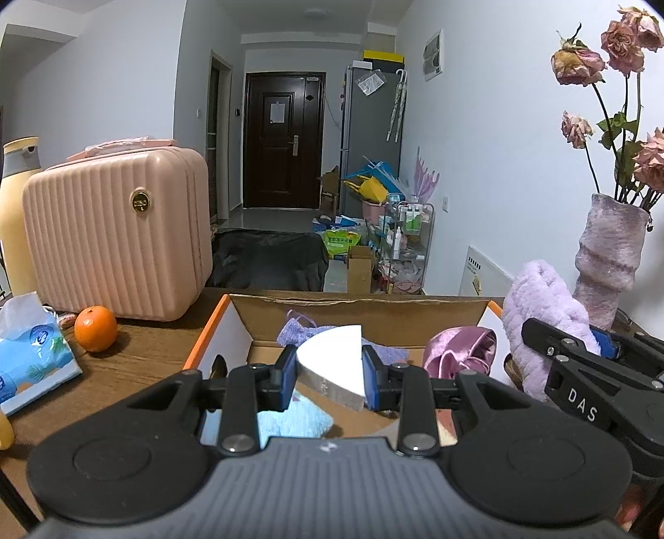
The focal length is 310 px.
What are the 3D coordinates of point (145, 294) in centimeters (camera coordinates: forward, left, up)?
(35.8, 24.3, -2.3)

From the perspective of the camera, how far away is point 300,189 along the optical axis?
4.561 meters

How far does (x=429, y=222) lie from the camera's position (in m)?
1.895

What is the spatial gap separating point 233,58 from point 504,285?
416.9 cm

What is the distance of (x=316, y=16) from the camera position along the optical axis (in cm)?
280.3

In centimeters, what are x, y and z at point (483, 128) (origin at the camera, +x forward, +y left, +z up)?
(120.9, -72.2, 69.6)

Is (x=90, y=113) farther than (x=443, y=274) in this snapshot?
Yes

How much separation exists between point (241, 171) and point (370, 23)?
2.832 m

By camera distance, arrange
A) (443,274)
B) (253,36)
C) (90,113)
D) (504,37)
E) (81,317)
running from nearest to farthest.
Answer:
(81,317) < (504,37) < (443,274) < (90,113) < (253,36)

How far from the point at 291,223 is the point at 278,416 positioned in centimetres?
381.5

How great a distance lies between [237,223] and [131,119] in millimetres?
2011

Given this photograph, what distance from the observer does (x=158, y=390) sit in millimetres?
78

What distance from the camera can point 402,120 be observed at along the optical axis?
2.578 m

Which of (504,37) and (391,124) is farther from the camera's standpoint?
(391,124)

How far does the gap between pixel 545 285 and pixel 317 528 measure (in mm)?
212

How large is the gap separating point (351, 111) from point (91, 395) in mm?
2860

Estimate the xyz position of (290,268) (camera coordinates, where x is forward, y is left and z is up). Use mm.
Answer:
(1203, 152, 31)

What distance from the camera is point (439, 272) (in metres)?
1.794

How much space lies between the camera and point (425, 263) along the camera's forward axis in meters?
2.027

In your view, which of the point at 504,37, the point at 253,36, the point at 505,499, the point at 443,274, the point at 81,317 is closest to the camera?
the point at 505,499

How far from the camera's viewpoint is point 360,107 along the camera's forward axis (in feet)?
8.305

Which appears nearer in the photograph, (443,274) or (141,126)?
(443,274)

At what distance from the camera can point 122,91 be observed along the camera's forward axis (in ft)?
6.224
